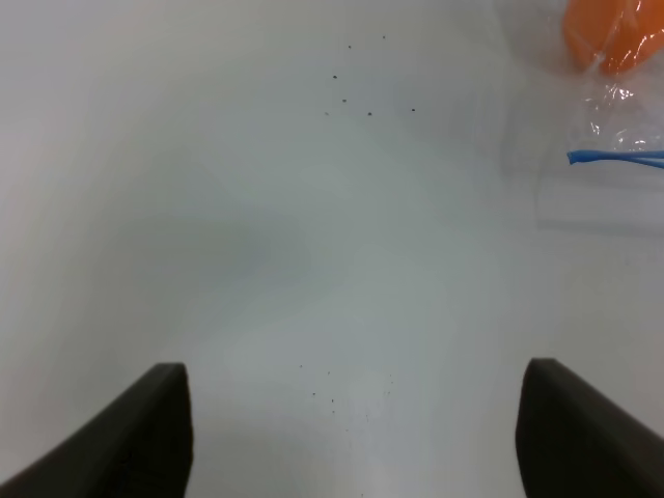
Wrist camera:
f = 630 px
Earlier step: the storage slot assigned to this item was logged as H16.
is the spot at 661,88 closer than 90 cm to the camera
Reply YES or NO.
YES.
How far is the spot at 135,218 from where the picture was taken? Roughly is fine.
About 44 cm.
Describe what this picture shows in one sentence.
A pale, slightly speckled surface seen from above, with part of a clear plastic bag holding something orange at the top right and two dark gripper fingers at the bottom corners.
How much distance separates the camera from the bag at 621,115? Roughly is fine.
Its depth is about 48 cm.
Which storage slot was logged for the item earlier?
The logged storage slot was H16.
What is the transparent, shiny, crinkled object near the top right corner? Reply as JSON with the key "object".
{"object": "clear plastic bag"}
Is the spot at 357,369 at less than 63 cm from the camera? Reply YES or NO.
YES.
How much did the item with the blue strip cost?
Can't tell from the photo.
